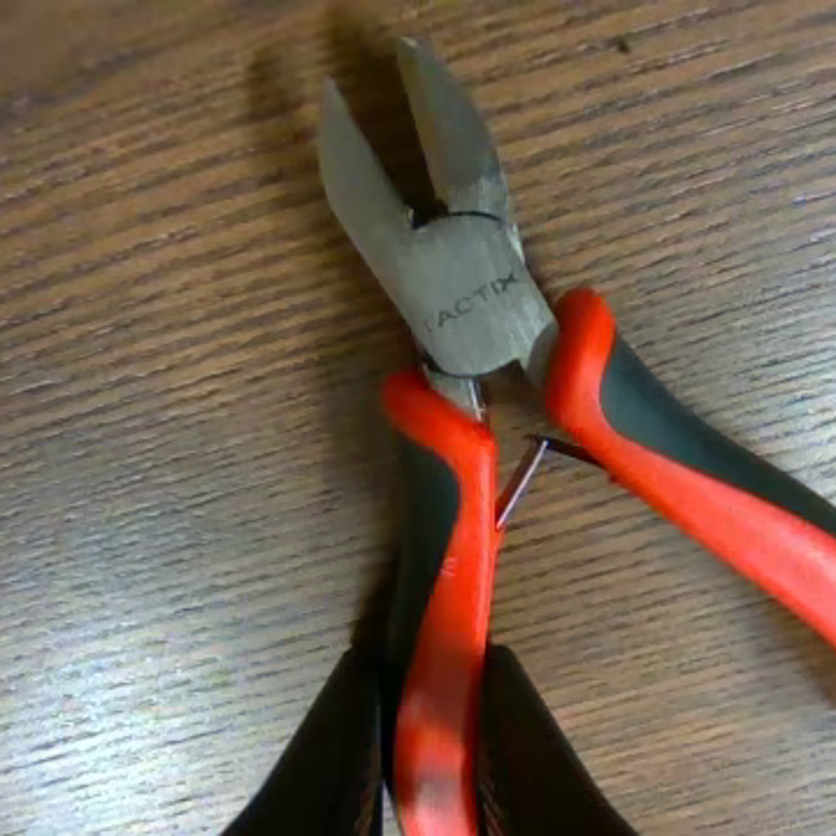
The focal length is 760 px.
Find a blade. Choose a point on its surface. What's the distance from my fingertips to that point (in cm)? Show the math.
Where the fingertips would meet: at (428, 686), depth ≈ 9.5 cm
Blade: at (463, 161), depth ≈ 7.1 cm
Ahead = object depth - fingertip depth = 7.1 - 9.5 = -2.4 cm
Right of the fingertips ≈ 0.4 cm
Down from the fingertips ≈ -5.8 cm
Total distance = √(ahead² + right² + down²) = √((-2.4)² + 0.4² + (-5.8)²) = 6.3 cm
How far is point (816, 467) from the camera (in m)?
0.090
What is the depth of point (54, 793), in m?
0.103
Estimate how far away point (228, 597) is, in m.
0.093
